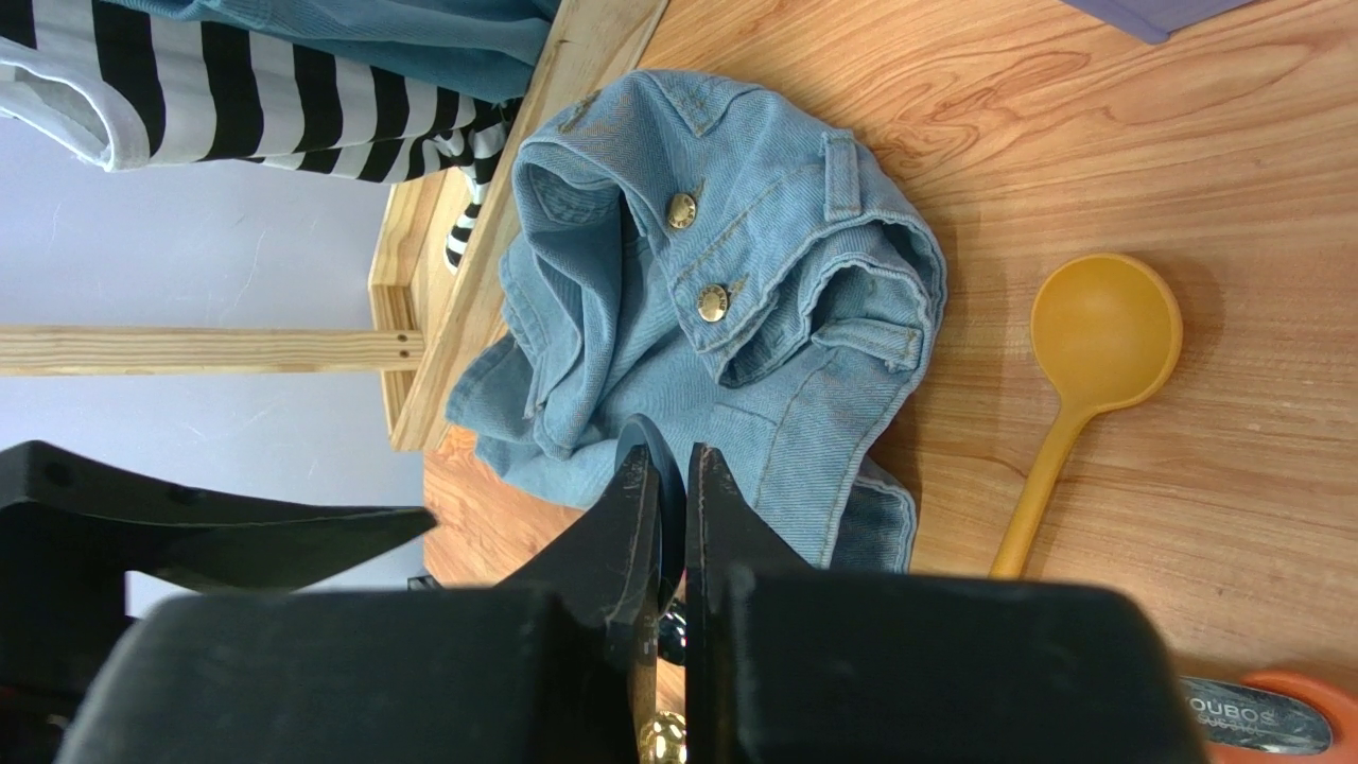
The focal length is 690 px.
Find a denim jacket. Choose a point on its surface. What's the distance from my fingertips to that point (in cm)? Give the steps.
Where the fingertips would meet: at (667, 458), depth: about 14.9 cm
Denim jacket: at (728, 314), depth: about 29.2 cm
Forward = object depth - fingertip depth = 29.2 - 14.9 = 14.3 cm
Right of the fingertips: about 2.5 cm
Down from the fingertips: about -4.5 cm
Straight-line distance = sqrt(forward^2 + right^2 + down^2) = sqrt(14.3^2 + 2.5^2 + (-4.5)^2) = 15.2 cm
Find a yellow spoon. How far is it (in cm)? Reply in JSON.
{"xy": [1106, 330], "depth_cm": 18.8}
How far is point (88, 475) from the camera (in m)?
0.19
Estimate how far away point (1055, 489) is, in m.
0.21
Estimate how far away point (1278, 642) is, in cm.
16.8
